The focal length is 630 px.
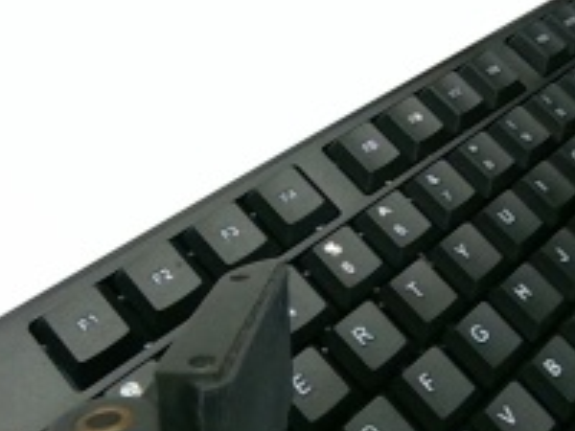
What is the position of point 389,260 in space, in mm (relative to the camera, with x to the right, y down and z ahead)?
(27, 12, 161)

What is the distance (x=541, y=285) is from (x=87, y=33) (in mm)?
164

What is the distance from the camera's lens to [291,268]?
0.503ft

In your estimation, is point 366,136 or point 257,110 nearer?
point 366,136

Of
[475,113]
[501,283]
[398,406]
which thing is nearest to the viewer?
[398,406]

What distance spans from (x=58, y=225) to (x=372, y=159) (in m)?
0.09

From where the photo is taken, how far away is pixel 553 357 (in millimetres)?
148

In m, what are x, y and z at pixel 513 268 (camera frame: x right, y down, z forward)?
(0.062, 0.014, 0.165)

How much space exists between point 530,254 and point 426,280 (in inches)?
1.42

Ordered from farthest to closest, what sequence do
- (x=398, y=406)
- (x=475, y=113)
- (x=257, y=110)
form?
(x=257, y=110)
(x=475, y=113)
(x=398, y=406)

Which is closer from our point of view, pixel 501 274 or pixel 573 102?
pixel 501 274

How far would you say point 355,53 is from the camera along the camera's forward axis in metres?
0.23

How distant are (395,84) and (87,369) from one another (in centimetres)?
14.2

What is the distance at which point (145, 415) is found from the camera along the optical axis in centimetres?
6.7

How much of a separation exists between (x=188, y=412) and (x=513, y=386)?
0.330ft

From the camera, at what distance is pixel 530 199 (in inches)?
6.89

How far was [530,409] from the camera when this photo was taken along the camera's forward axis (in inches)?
5.50

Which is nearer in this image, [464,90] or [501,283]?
[501,283]

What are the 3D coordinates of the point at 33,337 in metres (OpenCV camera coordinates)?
(-0.054, 0.027, 0.143)

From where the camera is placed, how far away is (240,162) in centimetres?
19.7

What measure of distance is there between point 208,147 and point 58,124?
0.04 m

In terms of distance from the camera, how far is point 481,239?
0.536ft

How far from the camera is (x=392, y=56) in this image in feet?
0.76
